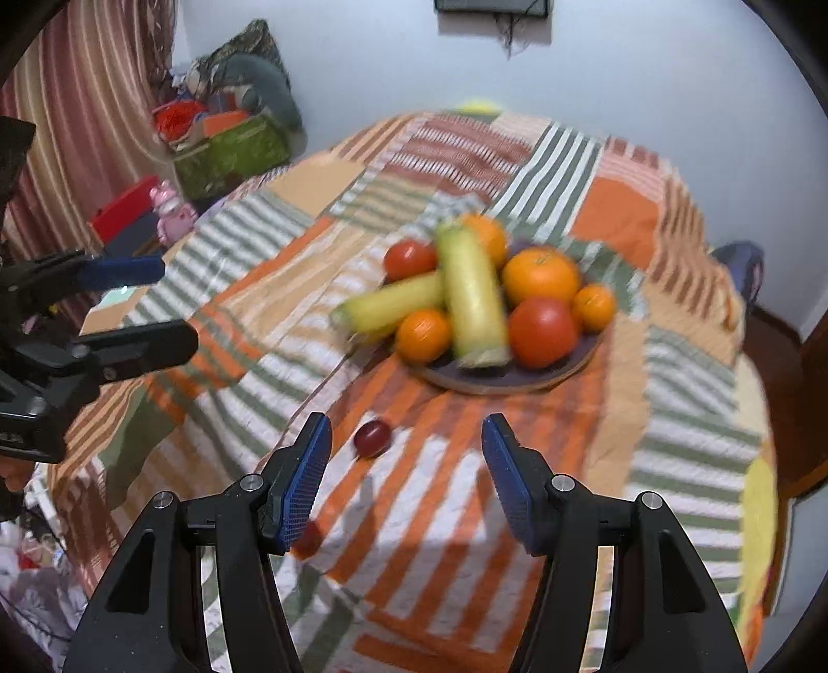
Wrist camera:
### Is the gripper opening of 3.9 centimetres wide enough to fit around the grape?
Yes

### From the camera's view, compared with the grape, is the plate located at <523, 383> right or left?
Right

